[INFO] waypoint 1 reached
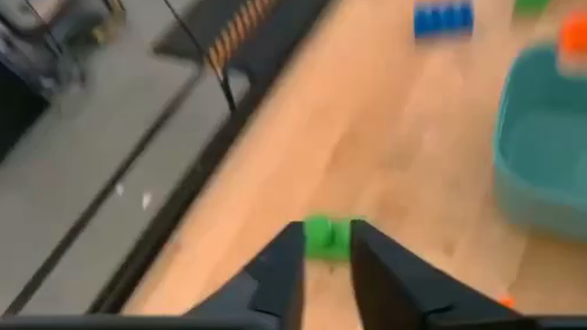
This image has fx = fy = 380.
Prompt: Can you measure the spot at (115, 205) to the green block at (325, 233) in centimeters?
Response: ~149.0 cm

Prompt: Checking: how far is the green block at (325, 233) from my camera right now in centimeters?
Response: ~30.2 cm

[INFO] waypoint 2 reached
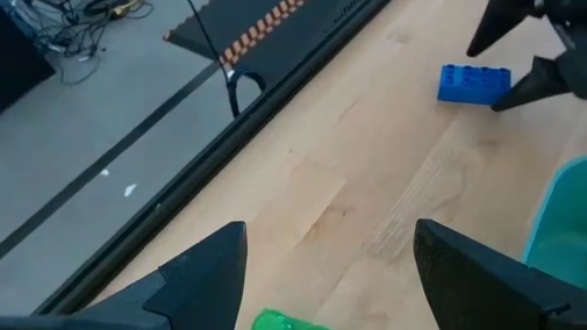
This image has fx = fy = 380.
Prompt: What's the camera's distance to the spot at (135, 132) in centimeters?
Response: ~165.8 cm

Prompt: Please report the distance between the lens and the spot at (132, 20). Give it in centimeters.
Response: ~221.8 cm

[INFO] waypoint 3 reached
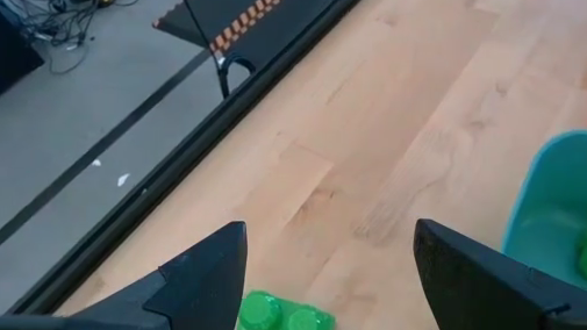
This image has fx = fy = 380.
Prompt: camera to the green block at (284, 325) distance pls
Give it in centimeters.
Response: ~24.4 cm

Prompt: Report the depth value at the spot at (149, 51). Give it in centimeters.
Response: ~191.0 cm

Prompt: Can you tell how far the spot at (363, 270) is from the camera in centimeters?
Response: ~28.1 cm

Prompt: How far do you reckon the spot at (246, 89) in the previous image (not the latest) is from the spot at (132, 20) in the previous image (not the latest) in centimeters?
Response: ~116.3 cm

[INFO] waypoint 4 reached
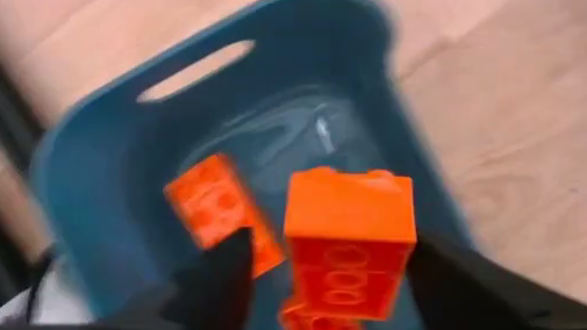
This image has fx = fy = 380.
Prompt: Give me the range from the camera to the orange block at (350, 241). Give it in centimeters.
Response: ~9.3 cm

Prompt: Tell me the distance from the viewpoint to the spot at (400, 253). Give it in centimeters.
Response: ~9.6 cm

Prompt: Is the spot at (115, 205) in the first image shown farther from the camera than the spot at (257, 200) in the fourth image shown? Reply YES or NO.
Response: YES

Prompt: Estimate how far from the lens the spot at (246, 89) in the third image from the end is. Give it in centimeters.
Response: ~151.4 cm

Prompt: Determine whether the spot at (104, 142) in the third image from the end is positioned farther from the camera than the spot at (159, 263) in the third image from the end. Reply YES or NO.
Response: YES

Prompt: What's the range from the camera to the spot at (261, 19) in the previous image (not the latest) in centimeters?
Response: ~190.7 cm

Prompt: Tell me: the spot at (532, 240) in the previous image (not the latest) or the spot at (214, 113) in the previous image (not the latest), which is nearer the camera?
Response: the spot at (532, 240) in the previous image (not the latest)

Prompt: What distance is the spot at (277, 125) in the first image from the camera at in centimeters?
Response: ~42.5 cm

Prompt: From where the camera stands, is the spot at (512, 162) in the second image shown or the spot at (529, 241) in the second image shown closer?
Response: the spot at (529, 241) in the second image shown

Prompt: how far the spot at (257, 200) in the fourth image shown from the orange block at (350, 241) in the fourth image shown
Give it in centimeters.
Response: ~11.6 cm

